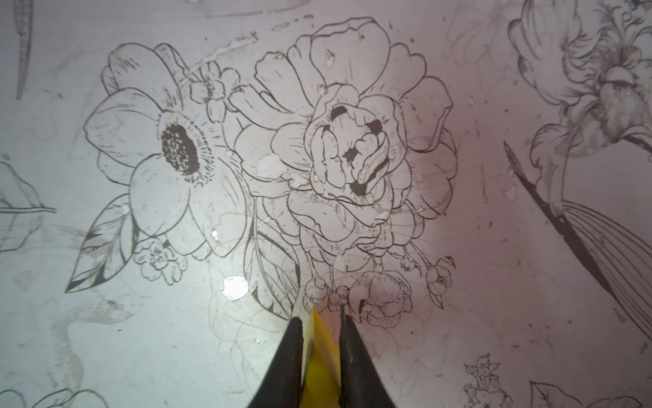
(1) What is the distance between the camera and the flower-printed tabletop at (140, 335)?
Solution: About 11.1 centimetres from the camera.
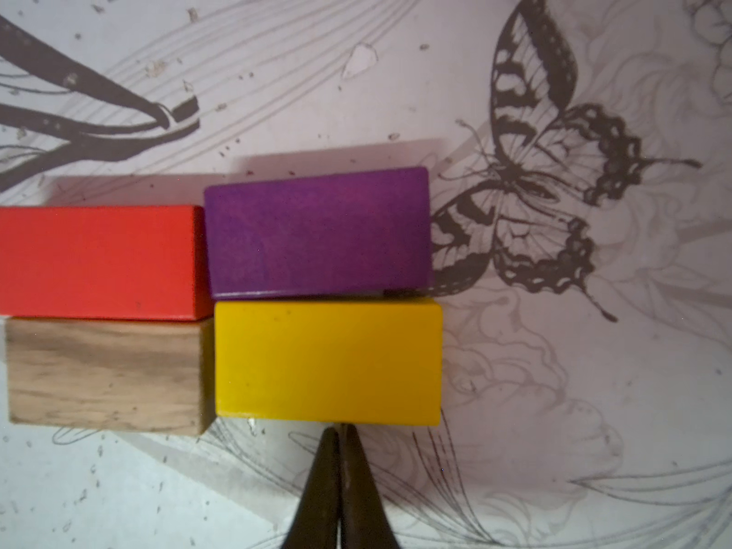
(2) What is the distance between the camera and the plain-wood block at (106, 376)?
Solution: About 8.1 centimetres from the camera.
